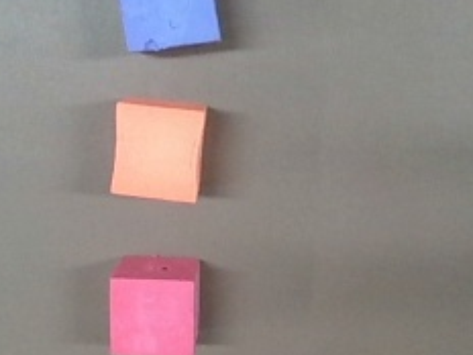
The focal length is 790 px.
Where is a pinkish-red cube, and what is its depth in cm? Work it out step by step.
Position in the image: (153, 309)
Edge pixels: (109, 309), (198, 309)
Span in pixels = 198 − 109 = 89 px
Actual span ≈ 6.3 cm
Distance = focal length × actual span ÷ span in pixels = 790 × 6.3 ÷ 89 = 55.9 cm
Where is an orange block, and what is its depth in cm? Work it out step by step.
Position in the image: (158, 149)
Edge pixels: (152, 198), (163, 100)
Span in pixels = √((163 − 152)² + (198 − 100)²) = 99 px
Actual span ≈ 6.7 cm
Distance = focal length × actual span ÷ span in pixels = 790 × 6.7 ÷ 99 = 53.5 cm
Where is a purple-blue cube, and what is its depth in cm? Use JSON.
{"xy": [168, 1], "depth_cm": 51.5}
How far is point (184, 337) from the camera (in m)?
0.561
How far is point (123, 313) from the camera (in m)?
0.559
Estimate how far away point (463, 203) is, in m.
0.597
